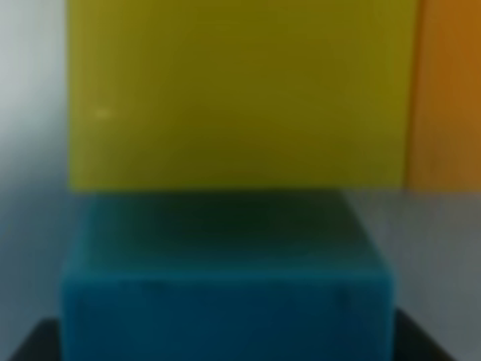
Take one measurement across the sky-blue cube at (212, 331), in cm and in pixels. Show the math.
Physical size ≈ 3.9 cm
Endpoints: (63, 331), (391, 331)
Apparent size = 391 - 63 = 328 px
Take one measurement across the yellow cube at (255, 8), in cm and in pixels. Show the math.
Physical size ≈ 4.3 cm
Endpoints: (69, 8), (417, 8)
Apparent size = 417 - 69 = 348 px
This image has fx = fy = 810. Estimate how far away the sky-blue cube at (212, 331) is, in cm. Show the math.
Distance = focal length * physical size / apparent size = 810 * 3.9 / 328 = 9.6 cm
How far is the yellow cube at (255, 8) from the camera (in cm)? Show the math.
Distance = focal length * physical size / apparent size = 810 * 4.3 / 348 = 10.0 cm
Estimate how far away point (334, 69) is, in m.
0.10
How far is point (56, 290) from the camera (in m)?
0.13
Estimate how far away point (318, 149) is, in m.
0.10
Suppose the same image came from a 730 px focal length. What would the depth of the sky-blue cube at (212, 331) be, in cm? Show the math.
Distance = focal length * physical size / apparent size = 730 * 3.9 / 328 = 8.7 cm
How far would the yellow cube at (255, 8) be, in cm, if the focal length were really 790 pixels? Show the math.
Distance = focal length * physical size / apparent size = 790 * 4.3 / 348 = 9.8 cm
